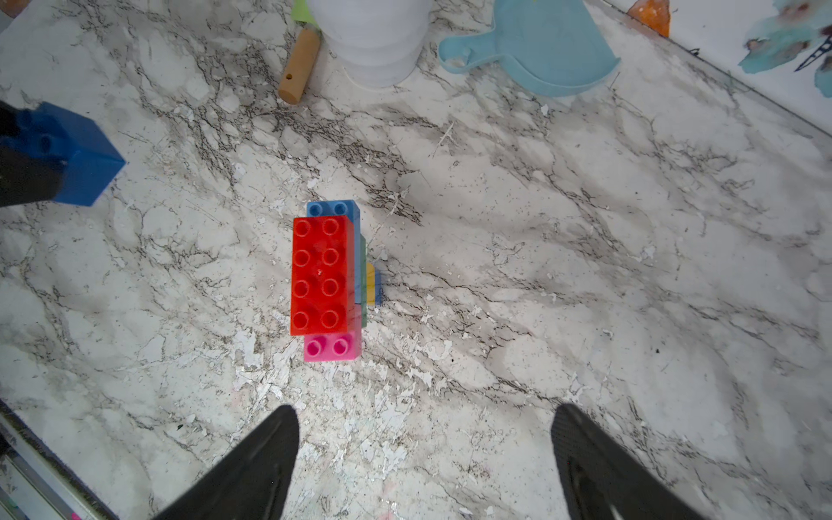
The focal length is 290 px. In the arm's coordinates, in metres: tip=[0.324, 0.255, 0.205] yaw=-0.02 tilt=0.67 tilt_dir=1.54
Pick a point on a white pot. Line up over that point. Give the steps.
White pot: at (369, 40)
Where the gripper would land: (417, 356)
Offset right in the picture ≈ -0.045 m
Offset up in the picture ≈ 0.255 m
Picture right, in the arm's axes = (cos(yaw), sin(yaw)) = (cos(-0.02), sin(-0.02)) = (1.000, -0.020)
Picture up, in the arm's axes = (-sin(yaw), cos(yaw)) = (0.020, 1.000)
Move = offset right × picture right + offset up × picture up = -0.045 × (1.000, -0.020) + 0.255 × (0.020, 1.000) = (-0.040, 0.256) m
Goal = tip + move = (0.324, 0.255) + (-0.040, 0.256) = (0.284, 0.511) m
Length of the move = √((-0.040)² + 0.256²) = 0.259 m
Already lined up (within 0.02 m)? 0.259 ≥ 0.02, so no
